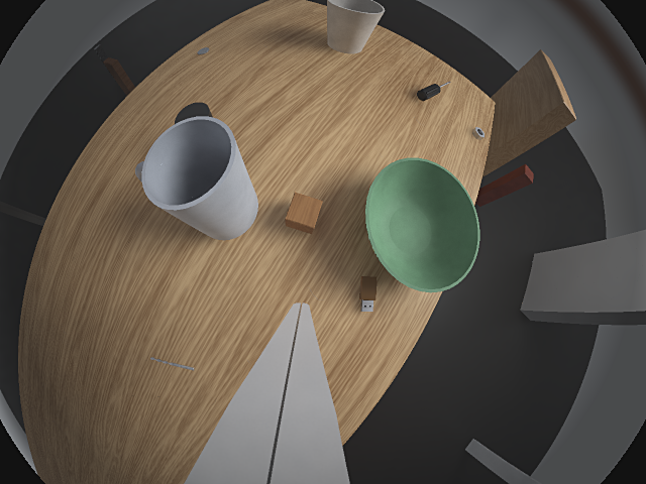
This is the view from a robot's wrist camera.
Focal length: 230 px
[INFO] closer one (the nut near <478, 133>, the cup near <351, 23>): the cup
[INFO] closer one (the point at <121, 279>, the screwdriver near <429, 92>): the point at <121, 279>
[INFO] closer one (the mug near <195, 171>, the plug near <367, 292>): the mug
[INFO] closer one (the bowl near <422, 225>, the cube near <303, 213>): the cube
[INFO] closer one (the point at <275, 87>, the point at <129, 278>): the point at <129, 278>
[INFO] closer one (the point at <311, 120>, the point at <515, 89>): the point at <311, 120>
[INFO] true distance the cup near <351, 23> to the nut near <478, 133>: 26.3 cm
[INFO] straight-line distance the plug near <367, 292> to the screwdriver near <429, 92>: 31.0 cm
